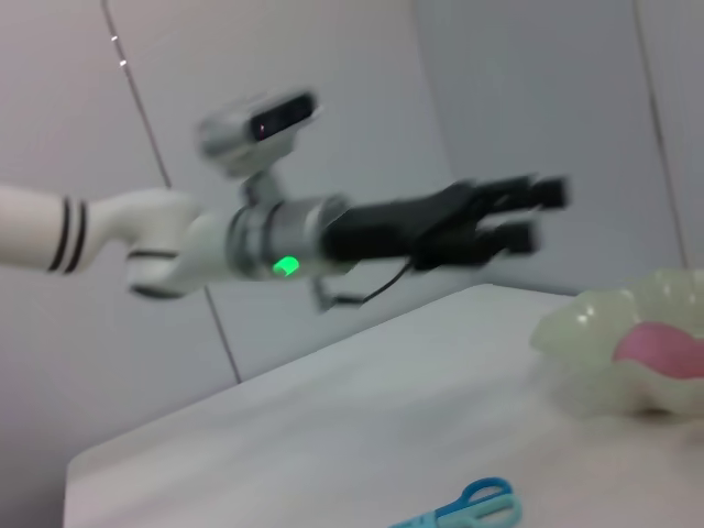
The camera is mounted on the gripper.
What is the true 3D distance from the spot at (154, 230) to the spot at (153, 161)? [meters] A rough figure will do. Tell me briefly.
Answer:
The distance separating the spot at (154, 230) and the spot at (153, 161) is roughly 0.32m.
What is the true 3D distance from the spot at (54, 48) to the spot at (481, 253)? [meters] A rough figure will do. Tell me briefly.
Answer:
The distance separating the spot at (54, 48) and the spot at (481, 253) is roughly 0.60m.
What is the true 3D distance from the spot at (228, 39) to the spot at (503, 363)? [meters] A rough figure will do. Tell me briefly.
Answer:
The distance separating the spot at (228, 39) and the spot at (503, 363) is roughly 0.52m.
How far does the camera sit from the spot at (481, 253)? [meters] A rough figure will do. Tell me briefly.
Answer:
In this image, the depth of the spot at (481, 253) is roughly 0.44m.
